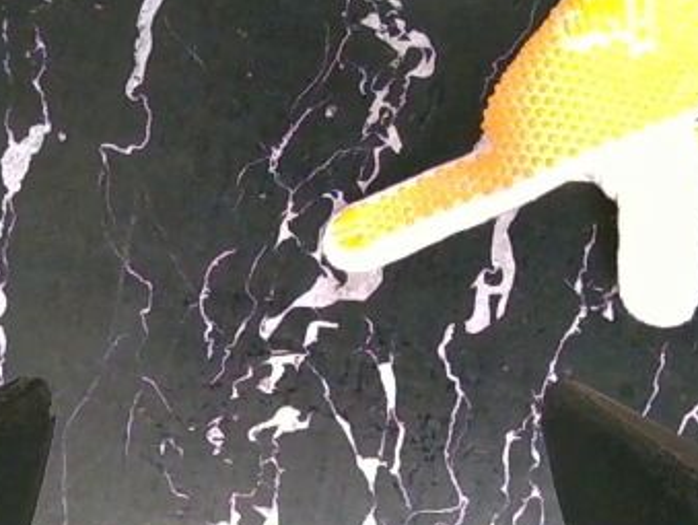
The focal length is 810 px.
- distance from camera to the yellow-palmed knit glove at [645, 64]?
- 26.1 cm
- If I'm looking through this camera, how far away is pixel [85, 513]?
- 28.8 cm
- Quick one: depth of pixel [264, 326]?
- 29.1 cm
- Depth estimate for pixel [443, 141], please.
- 29.4 cm
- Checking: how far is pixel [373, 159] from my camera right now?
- 29.3 cm
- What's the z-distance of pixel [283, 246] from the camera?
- 29.2 cm
